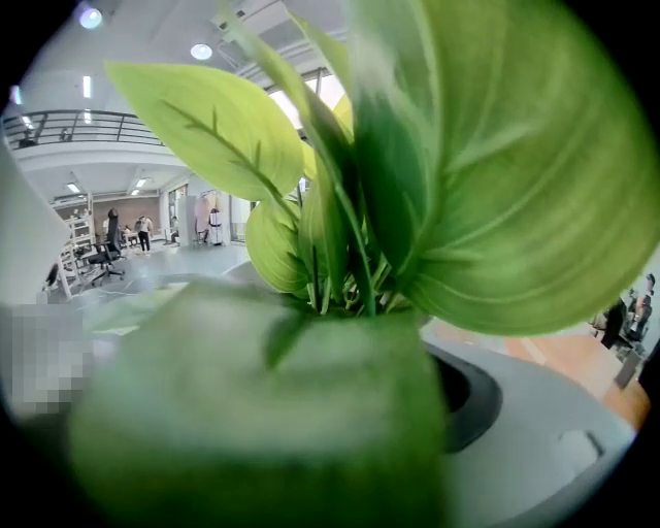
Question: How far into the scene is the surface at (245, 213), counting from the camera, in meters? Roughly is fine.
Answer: 3.8

